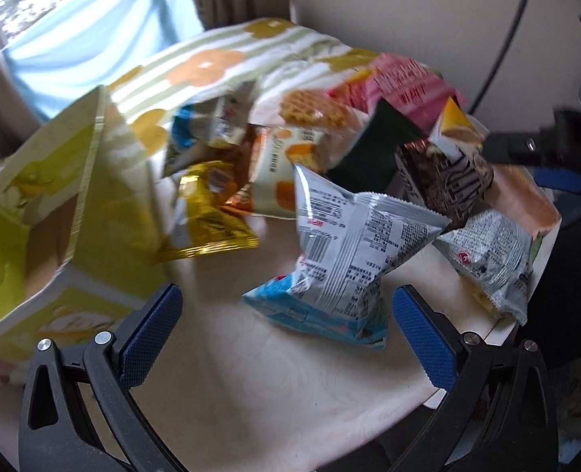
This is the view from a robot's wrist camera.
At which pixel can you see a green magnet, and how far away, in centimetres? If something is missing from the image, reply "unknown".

unknown

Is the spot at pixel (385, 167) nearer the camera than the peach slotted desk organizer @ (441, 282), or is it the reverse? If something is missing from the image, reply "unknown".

unknown

i need the depth for the spot at pixel (480, 328)
(in centimetres)

18.7cm

How far away from the viewer does the spot at pixel (160, 70) sit (centimetres)?

73.3cm

Where in the image can you see a silver bag? If something is missing from the image, reply "unknown".

(353, 250)

